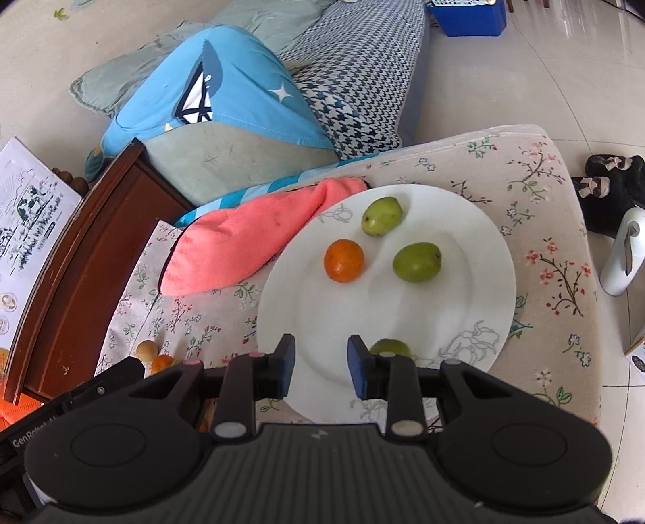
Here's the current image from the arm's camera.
What horizontal direction, left or right, takes the green fruit at pixel [417, 263] to the pink towel at pixel [225, 246] in this picture? -> Left.
Horizontally in the image, is the orange at pixel [343, 257] on the left or the right of the white plate at pixel [460, 313]? -> Left.
Does the pink towel at pixel [225, 246] have to move farther from or closer to the camera to get to the white plate at pixel [460, 313]? -> Closer.
Hey, can you tell me if the orange at pixel [343, 257] is narrower than 2 inches? -> Yes.
